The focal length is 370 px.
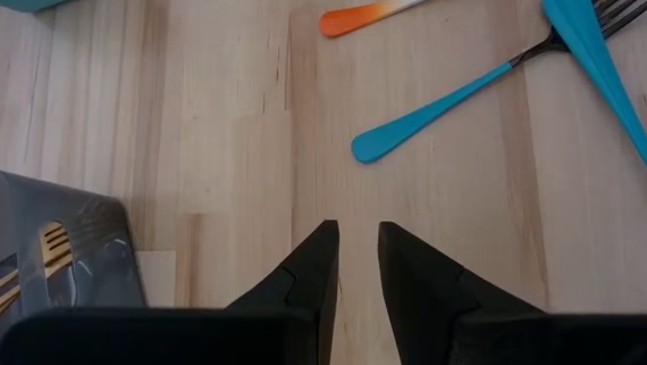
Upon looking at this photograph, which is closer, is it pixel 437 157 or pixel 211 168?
pixel 437 157

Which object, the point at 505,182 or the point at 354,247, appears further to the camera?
the point at 354,247

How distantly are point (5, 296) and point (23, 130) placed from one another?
0.170 meters

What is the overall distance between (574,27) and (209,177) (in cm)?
23.5

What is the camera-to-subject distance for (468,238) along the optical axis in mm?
193

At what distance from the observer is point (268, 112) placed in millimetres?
250

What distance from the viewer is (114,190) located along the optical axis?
29.6 cm

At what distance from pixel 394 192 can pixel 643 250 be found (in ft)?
0.389

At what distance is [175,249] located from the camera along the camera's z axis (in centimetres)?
26.4

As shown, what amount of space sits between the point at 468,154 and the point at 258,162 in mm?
132

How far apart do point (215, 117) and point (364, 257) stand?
0.147m

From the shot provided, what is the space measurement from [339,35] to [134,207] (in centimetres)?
19.9

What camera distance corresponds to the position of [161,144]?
283 millimetres

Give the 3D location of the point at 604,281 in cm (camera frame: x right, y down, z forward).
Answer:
(13.2, 4.6, 16.8)

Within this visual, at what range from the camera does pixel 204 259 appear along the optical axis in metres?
0.253

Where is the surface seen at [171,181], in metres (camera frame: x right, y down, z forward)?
(-0.112, -0.001, 0.274)

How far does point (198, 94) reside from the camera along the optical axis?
27.6 centimetres

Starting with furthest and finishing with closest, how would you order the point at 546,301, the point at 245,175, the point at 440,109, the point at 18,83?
the point at 18,83, the point at 245,175, the point at 440,109, the point at 546,301

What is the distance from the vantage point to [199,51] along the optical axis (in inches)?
11.06

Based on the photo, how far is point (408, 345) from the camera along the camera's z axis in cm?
8.1

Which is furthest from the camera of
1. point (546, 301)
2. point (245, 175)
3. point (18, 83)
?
point (18, 83)

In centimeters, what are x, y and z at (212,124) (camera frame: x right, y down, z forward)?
(-8.0, -4.2, 26.7)
